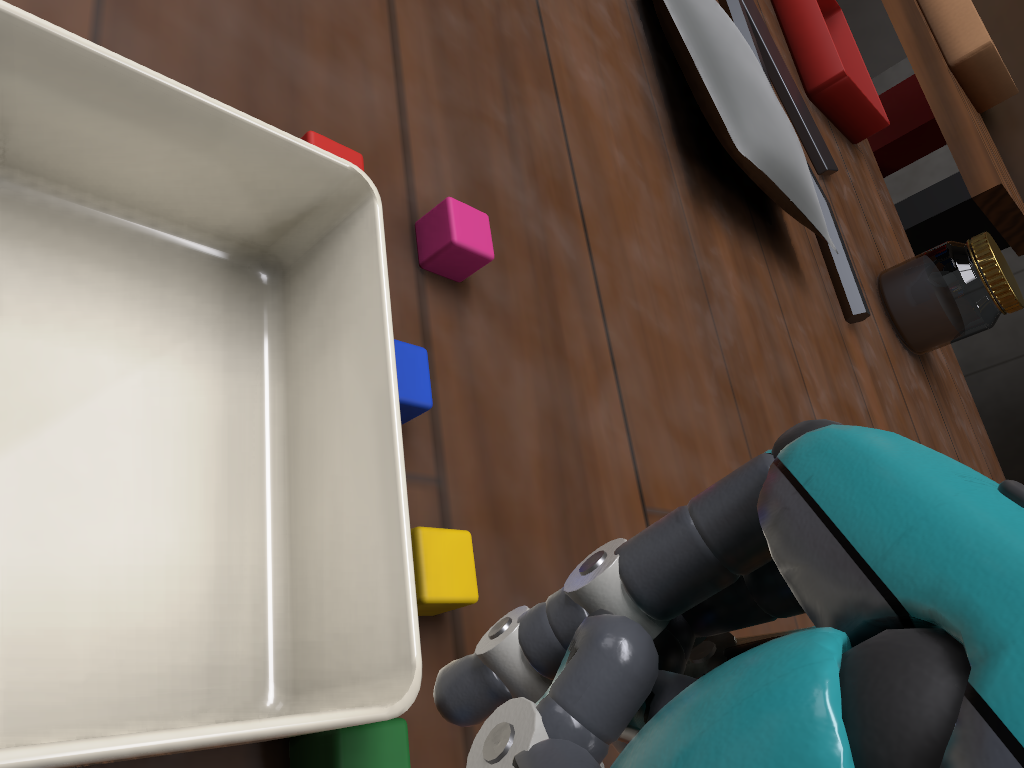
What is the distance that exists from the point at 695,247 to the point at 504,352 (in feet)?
0.783

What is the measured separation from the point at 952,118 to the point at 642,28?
114.4cm

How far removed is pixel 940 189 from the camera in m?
1.441

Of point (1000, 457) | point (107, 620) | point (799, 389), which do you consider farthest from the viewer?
point (1000, 457)

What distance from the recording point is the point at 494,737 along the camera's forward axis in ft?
0.280

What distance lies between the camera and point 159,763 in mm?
171

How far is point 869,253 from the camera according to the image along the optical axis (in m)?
0.865

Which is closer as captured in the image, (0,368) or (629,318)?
(0,368)

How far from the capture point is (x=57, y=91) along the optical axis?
17.1 centimetres

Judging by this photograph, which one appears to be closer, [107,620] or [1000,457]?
[107,620]

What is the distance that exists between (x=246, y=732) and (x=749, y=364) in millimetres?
421

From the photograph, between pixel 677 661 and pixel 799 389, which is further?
pixel 799 389

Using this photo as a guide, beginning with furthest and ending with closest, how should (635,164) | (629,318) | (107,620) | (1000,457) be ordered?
(1000,457)
(635,164)
(629,318)
(107,620)

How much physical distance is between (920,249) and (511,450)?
1.528 m

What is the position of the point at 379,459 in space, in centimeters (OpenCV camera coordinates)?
(-3.2, 1.8, 18.5)

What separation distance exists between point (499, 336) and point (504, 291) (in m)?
0.025

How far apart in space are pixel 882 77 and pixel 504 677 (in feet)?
17.016

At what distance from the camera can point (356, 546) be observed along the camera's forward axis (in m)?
0.185

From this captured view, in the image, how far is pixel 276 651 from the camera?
0.642 feet

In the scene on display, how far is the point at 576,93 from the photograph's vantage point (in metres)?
0.463

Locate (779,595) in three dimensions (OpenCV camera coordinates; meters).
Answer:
(0.033, 0.026, 0.097)

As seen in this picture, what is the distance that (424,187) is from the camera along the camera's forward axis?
1.050 ft

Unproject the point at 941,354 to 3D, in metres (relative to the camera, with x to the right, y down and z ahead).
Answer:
(0.522, -0.036, 0.939)
